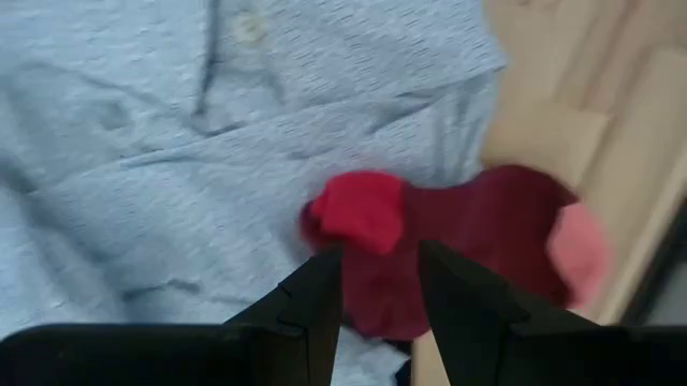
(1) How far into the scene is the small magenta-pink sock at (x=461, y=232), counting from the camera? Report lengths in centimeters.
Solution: 15.4 centimeters from the camera.
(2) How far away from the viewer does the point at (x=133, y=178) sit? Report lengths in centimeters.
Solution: Approximately 13.8 centimeters.
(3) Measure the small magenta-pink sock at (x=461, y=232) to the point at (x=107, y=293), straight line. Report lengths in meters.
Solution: Approximately 0.143 meters.
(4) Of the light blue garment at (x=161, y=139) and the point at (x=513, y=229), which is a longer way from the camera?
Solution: My answer is the point at (x=513, y=229).
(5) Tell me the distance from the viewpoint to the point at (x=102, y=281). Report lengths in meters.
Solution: 0.130 meters from the camera.
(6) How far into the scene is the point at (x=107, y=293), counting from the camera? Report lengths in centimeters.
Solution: About 12.8 centimeters.
